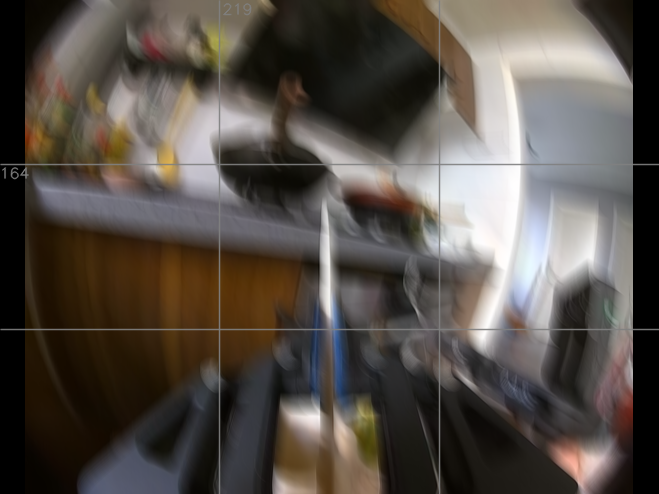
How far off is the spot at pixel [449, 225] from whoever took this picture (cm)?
122.2

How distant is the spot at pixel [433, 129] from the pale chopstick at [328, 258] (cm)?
148.0

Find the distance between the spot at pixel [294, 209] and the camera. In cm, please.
66.3

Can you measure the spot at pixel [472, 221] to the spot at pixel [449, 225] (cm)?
15.1

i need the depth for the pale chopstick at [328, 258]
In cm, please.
16.0

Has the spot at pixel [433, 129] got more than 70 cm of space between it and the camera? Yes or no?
yes

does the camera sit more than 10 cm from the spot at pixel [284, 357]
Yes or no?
no

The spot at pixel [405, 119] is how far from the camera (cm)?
97.1

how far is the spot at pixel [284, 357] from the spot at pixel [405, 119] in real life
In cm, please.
118.8

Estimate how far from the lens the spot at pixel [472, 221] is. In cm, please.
110.0

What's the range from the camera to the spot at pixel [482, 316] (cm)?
98.4

